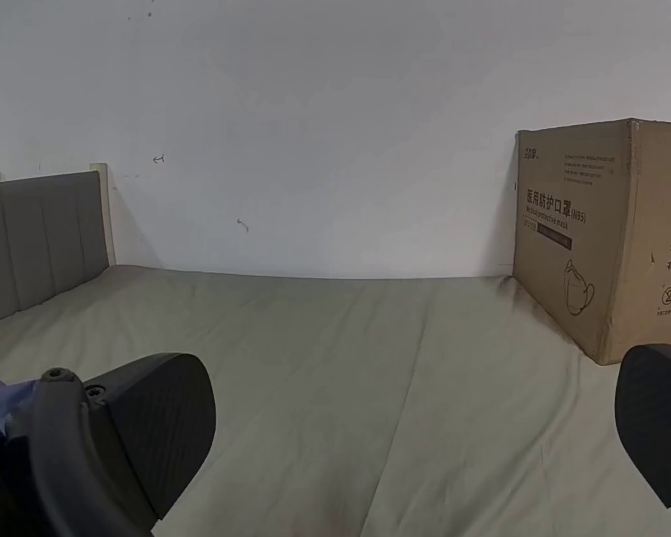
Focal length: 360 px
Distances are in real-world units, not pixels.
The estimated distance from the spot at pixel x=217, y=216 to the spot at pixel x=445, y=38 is 38.5 inches.
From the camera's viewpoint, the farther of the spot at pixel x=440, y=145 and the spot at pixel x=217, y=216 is the spot at pixel x=217, y=216.
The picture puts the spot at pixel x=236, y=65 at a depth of 41.9 inches.
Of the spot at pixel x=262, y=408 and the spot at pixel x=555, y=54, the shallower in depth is the spot at pixel x=262, y=408.
